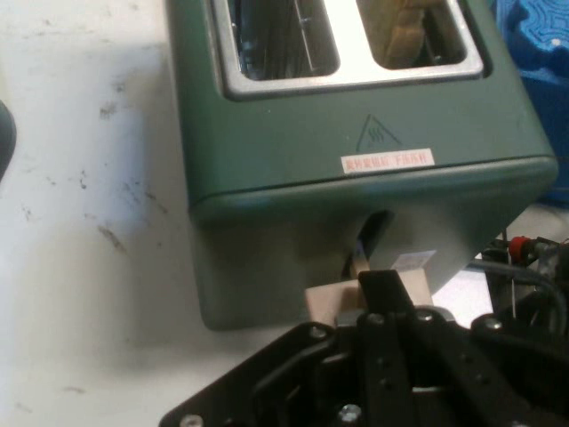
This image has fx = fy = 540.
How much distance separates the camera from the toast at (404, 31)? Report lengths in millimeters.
~219 mm
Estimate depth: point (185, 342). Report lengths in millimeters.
~298 mm
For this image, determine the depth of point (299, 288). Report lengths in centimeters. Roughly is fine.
~24 cm
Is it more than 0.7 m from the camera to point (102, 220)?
No
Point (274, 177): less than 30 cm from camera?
Yes
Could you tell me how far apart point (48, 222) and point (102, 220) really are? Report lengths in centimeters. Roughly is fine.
~3 cm
